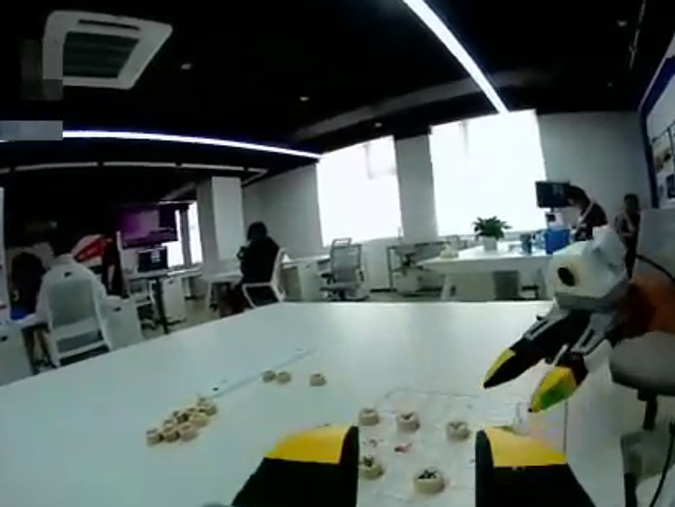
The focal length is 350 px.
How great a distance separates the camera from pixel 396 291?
16.466 feet

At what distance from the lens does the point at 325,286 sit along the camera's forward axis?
463.9 cm

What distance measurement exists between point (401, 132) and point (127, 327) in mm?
4739

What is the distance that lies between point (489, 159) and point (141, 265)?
462.9cm

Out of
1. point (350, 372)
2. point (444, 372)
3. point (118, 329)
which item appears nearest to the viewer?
point (444, 372)

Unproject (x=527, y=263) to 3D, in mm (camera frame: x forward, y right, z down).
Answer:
(2051, 1235, 56)

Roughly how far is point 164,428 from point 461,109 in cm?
527.3

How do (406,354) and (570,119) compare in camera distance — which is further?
(570,119)

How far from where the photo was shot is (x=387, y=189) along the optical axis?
5.65 m

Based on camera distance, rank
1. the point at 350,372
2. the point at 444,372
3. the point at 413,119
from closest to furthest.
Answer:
1. the point at 444,372
2. the point at 350,372
3. the point at 413,119

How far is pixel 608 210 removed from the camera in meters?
3.60

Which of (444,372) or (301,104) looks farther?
(301,104)

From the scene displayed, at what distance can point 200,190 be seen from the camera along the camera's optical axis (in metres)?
6.57

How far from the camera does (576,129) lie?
3802mm

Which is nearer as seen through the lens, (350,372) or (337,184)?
(350,372)

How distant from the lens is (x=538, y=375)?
0.42m

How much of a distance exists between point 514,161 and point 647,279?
479.0cm

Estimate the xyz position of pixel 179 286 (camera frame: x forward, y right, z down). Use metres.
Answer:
(5.230, -2.584, 0.486)

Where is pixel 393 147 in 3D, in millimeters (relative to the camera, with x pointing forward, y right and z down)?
(5548, 879, -1749)

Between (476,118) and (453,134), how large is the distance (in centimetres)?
44.4

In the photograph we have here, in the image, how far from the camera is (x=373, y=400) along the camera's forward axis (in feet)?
1.51

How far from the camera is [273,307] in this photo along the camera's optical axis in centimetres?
134.5

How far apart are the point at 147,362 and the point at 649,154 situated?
17.044 feet
